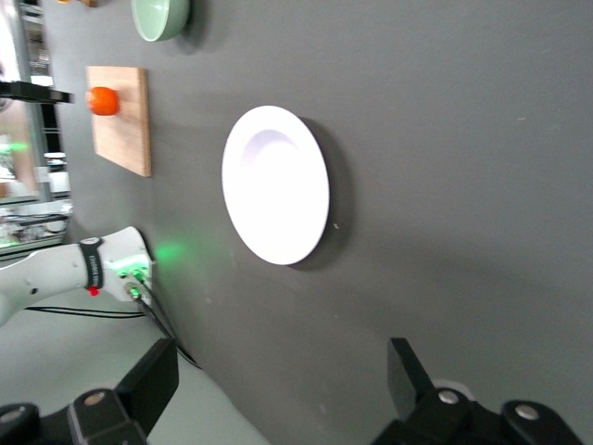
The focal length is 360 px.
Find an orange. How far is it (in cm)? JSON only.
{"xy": [102, 99], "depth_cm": 84.2}
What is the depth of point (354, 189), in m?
0.440
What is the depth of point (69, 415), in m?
0.101
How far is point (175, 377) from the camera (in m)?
0.151
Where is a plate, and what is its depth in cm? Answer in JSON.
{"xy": [274, 173], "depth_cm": 52.3}
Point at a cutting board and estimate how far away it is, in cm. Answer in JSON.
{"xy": [120, 134], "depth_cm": 88.9}
